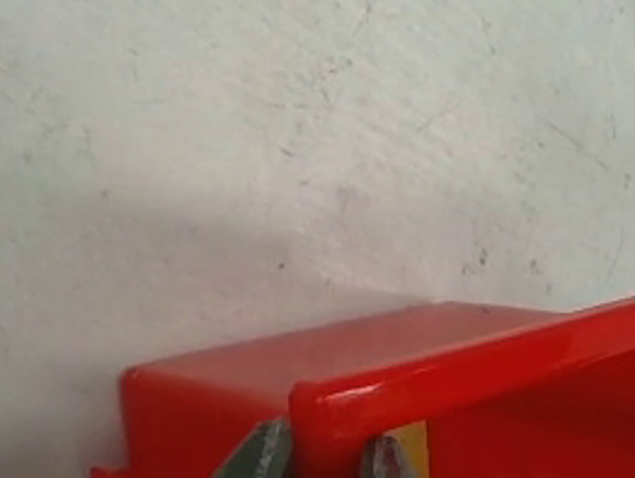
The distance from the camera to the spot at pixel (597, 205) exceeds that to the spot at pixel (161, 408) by 12.5 cm.
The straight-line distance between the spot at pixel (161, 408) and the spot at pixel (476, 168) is 12.6 cm.
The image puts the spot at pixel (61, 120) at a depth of 19.3 cm.
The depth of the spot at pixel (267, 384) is 17.1 cm.
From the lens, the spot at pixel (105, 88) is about 19.9 cm away.
